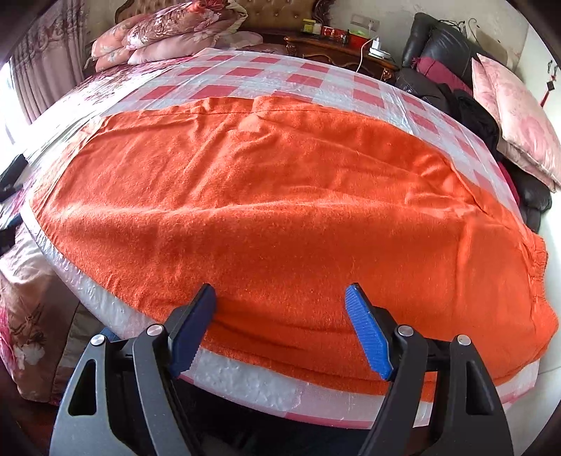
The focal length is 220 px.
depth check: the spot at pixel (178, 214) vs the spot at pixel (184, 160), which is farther the spot at pixel (184, 160)
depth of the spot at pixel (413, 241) 0.132 m
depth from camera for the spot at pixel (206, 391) 0.094 m
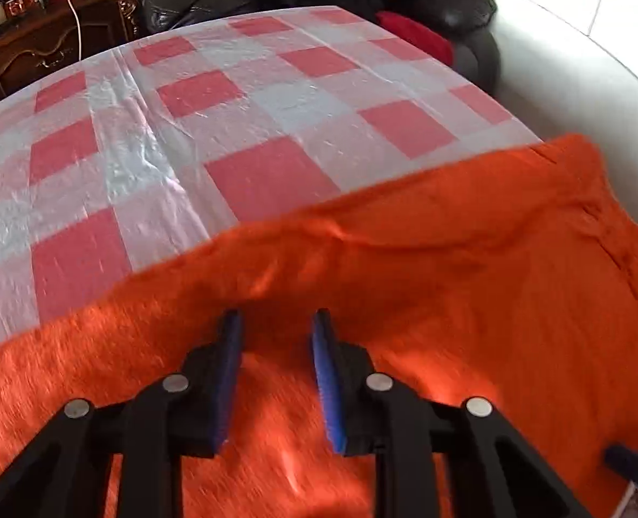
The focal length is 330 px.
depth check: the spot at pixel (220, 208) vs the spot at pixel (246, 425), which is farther the spot at pixel (220, 208)
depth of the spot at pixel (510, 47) 0.690 m
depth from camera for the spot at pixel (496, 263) 0.140 m
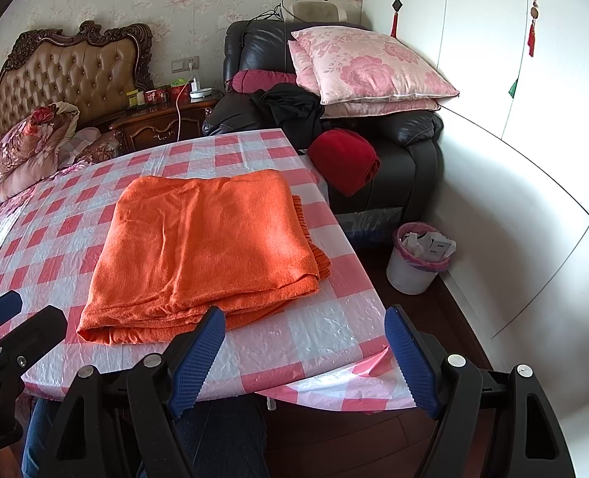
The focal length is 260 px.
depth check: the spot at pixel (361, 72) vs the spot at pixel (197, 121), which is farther the spot at pixel (197, 121)
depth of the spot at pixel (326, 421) 0.632 m
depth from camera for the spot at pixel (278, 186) 0.323 m
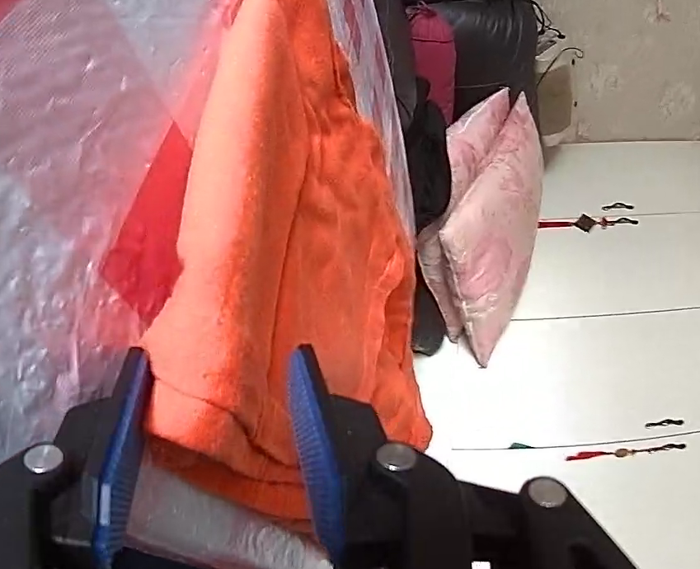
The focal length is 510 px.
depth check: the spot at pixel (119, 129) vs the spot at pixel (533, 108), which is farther the spot at pixel (533, 108)
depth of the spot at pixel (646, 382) 1.283 m
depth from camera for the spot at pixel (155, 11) 0.121 m
